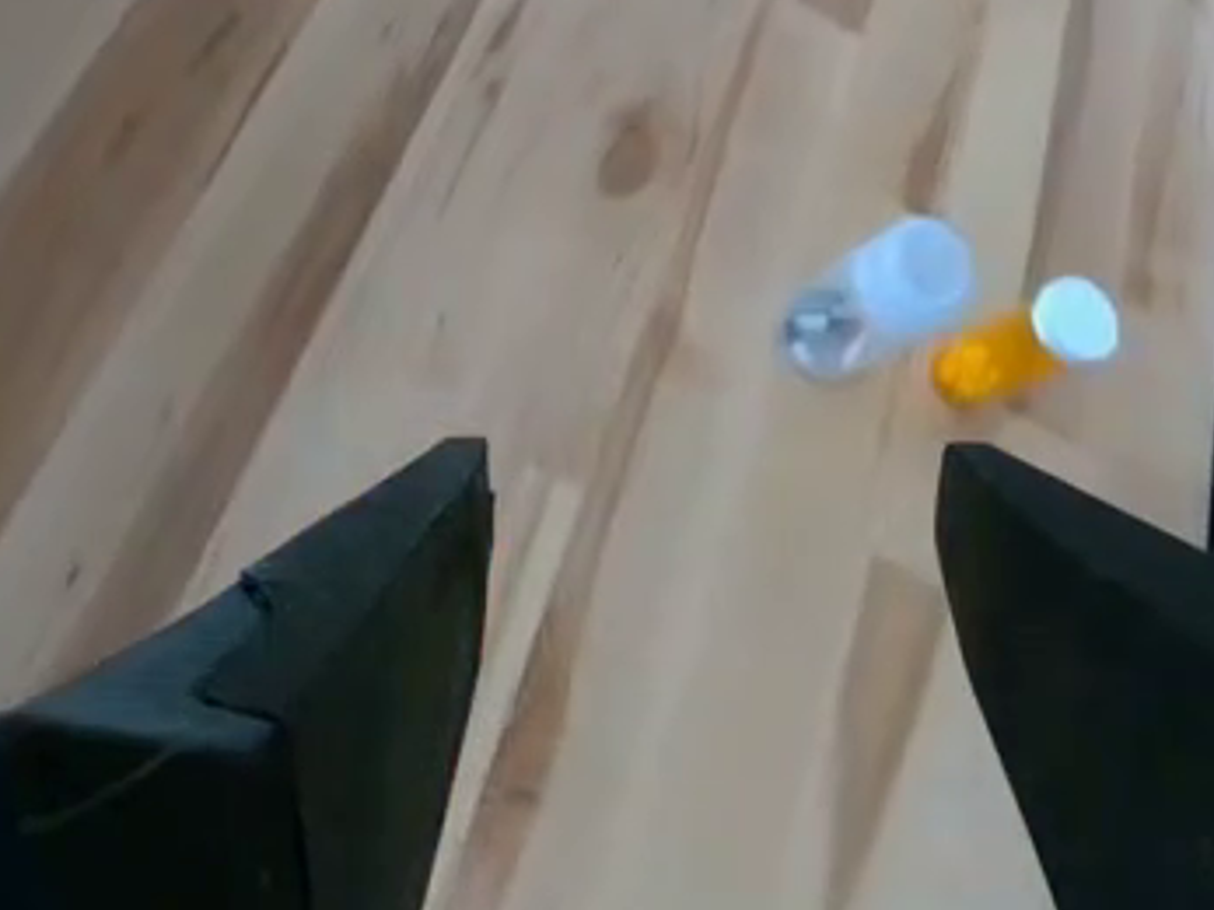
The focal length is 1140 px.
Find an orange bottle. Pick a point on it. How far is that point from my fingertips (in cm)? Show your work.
Where the fingertips would meet: at (738, 498), depth: about 11.0 cm
Orange bottle: at (1012, 344), depth: about 35.6 cm
Forward = object depth - fingertip depth = 35.6 - 11.0 = 24.6 cm
Right of the fingertips: about 10.9 cm
Down from the fingertips: about -0.5 cm
Total distance = sqrt(forward^2 + right^2 + down^2) = sqrt(24.6^2 + 10.9^2 + (-0.5)^2) = 26.9 cm
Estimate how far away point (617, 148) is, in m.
0.376
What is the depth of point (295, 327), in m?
0.314
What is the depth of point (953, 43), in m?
0.455
